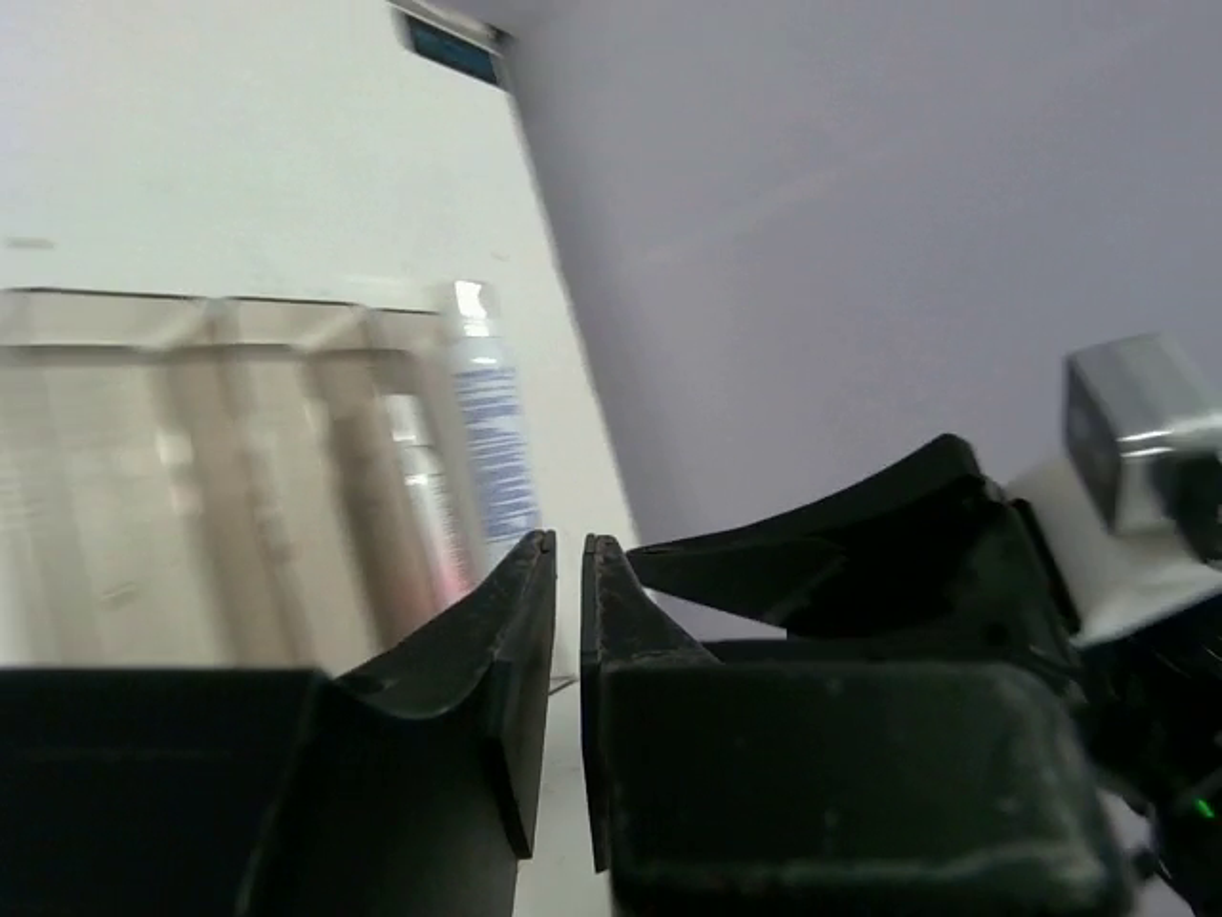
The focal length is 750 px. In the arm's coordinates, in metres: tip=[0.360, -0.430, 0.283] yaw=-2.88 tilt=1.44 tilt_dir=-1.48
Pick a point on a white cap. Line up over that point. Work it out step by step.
White cap: at (468, 310)
Going straight down, the gripper lands at: (56, 686)
Error right in the picture ~ 0.107 m
Error up in the picture ~ 0.205 m
Picture right, in the arm's axes = (cos(yaw), sin(yaw)) = (cos(-2.88), sin(-2.88)) = (-0.966, -0.259)
Picture up, in the arm's axes = (-sin(yaw), cos(yaw)) = (0.259, -0.966)
Move = error right * picture right + error up * picture up = 0.107 * (-0.966, -0.259) + 0.205 * (0.259, -0.966) = (-0.050, -0.226) m
Target = tip + move = (0.360, -0.430) + (-0.050, -0.226) = (0.310, -0.656) m
Length of the move = sqrt((-0.050)**2 + (-0.226)**2) = 0.231 m
Lined up already (within 0.02 m)? 0.231 >= 0.02, so no
